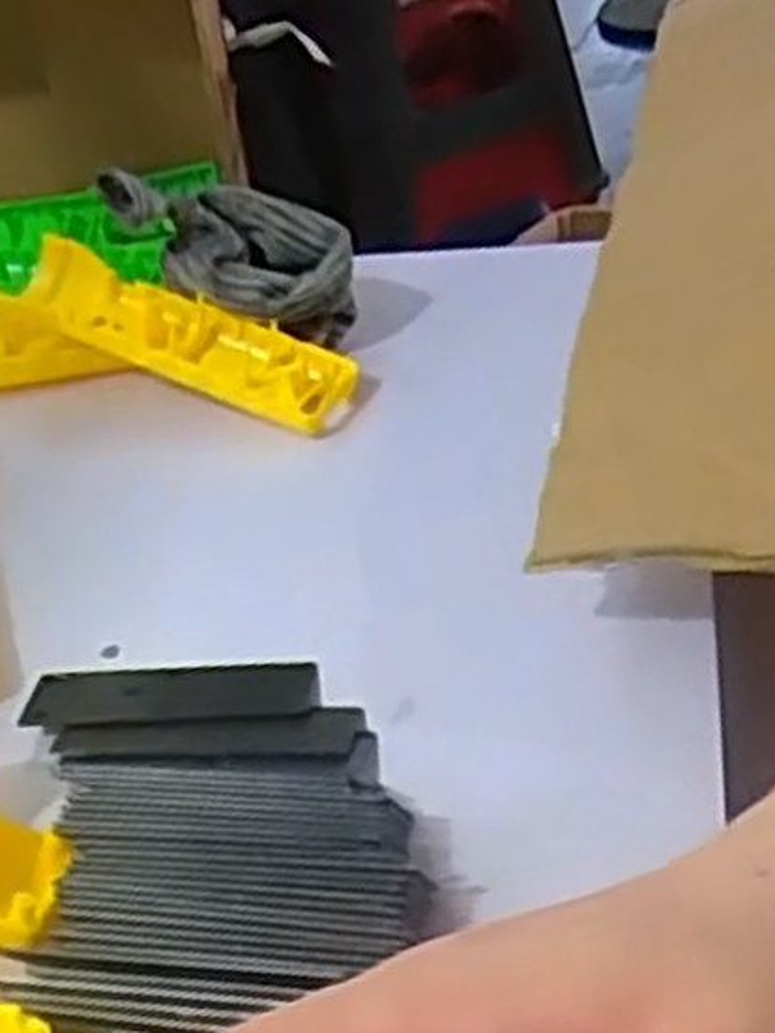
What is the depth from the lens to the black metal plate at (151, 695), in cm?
46.0
